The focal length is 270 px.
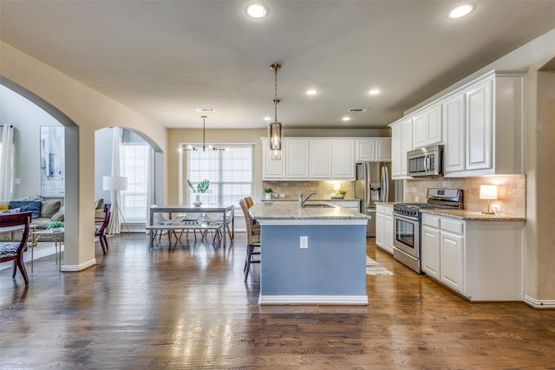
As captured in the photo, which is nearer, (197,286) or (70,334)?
(70,334)

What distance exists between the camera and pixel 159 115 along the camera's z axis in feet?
18.8

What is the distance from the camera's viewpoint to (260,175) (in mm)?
7105

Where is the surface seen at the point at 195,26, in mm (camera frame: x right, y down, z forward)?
(-724, -1402, 2424)

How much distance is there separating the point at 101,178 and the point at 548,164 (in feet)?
27.3

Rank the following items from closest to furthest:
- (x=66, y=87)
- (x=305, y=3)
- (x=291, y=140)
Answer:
(x=305, y=3)
(x=66, y=87)
(x=291, y=140)

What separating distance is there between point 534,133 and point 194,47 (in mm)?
3510

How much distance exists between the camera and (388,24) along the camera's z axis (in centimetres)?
240

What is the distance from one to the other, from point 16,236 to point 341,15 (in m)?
6.59

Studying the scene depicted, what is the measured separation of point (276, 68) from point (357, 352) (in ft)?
9.72

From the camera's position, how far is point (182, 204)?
7.14m

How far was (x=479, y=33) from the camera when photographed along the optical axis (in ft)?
8.38

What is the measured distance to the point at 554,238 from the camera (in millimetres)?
2715

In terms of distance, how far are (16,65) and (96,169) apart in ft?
14.9

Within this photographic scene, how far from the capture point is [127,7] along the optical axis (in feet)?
7.11

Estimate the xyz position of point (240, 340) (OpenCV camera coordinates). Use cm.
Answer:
(-29, 124, 219)

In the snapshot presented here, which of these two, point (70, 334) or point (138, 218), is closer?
point (70, 334)

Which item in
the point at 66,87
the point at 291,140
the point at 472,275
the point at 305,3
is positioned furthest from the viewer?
the point at 291,140

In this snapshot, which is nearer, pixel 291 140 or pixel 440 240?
pixel 440 240

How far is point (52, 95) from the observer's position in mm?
3393

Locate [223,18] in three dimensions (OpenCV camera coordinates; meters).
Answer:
(-0.46, -1.40, 2.31)

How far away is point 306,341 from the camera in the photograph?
2.17 metres

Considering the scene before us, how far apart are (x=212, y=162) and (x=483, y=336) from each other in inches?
249
